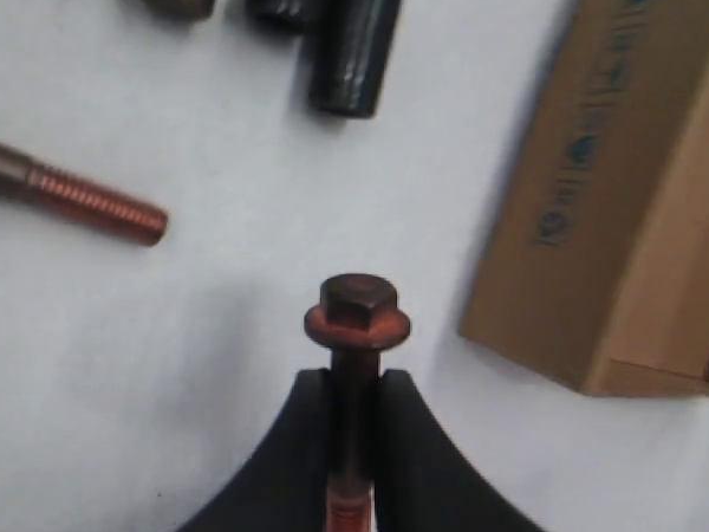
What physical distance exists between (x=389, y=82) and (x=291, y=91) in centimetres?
3.0

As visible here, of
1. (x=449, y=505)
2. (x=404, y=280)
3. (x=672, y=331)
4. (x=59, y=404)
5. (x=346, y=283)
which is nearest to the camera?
(x=449, y=505)

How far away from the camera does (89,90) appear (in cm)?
13.3

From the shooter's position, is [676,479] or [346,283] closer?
[346,283]

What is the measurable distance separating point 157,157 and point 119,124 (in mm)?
11

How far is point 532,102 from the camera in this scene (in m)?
0.194

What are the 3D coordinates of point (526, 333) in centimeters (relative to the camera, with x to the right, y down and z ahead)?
(5.1, 2.0, 17.4)

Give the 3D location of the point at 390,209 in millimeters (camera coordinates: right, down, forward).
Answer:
(11, -17, 177)

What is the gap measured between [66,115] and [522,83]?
13.5 centimetres

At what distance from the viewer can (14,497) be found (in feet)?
0.482

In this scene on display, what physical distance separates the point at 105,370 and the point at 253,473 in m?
0.089

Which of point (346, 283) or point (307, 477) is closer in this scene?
point (307, 477)

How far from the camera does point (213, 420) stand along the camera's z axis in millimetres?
167

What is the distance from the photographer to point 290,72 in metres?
0.153

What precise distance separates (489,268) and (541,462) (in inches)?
3.45

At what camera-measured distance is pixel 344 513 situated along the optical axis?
11.5 cm

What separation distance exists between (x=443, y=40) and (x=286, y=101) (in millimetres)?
53

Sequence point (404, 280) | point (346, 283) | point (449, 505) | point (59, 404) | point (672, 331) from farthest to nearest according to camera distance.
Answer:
1. point (672, 331)
2. point (404, 280)
3. point (59, 404)
4. point (346, 283)
5. point (449, 505)

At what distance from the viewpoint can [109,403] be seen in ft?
0.501

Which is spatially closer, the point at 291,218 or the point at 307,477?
the point at 307,477

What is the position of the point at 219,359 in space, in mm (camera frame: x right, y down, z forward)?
(-38, 26, 163)

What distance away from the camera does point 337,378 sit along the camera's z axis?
10.6 centimetres

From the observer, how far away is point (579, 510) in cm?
24.7
